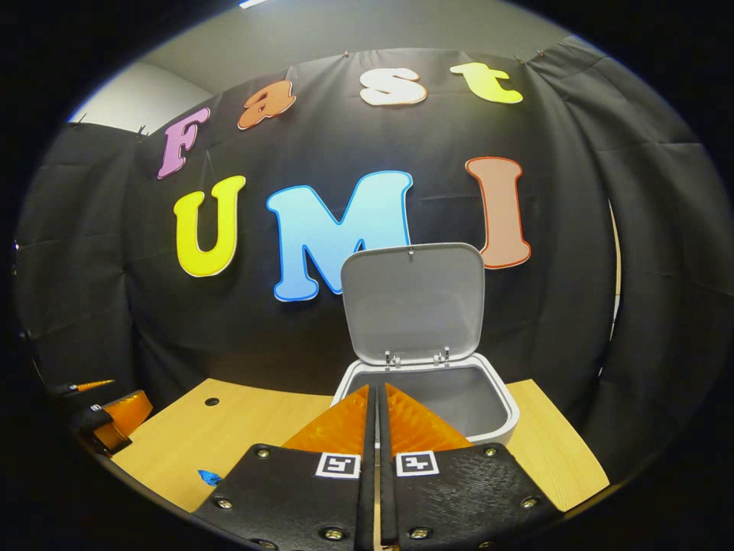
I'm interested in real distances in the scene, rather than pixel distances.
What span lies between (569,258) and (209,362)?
1140 mm

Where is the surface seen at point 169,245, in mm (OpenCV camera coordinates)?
(-648, -119, 600)

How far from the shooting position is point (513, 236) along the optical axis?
488mm

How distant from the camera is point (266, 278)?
1.894 feet

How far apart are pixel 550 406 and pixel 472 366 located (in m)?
0.377

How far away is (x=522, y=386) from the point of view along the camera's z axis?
51.6 centimetres

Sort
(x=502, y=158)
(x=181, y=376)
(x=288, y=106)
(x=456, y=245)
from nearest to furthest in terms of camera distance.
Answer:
(x=456, y=245) < (x=502, y=158) < (x=288, y=106) < (x=181, y=376)

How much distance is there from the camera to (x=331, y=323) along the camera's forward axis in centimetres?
56.6

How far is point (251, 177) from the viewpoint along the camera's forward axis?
55.6 centimetres

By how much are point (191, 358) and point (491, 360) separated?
3.159ft

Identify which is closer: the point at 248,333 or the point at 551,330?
the point at 551,330

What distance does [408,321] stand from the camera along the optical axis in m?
0.323

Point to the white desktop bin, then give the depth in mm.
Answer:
(505, 408), 188 mm

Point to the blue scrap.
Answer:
(210, 477)

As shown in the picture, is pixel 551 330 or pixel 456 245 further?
pixel 551 330

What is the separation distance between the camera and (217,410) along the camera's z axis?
523 mm

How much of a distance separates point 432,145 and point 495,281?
0.392 metres

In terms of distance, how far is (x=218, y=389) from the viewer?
0.638 m

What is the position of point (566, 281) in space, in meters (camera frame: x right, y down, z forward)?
(0.513, 0.012, 0.474)
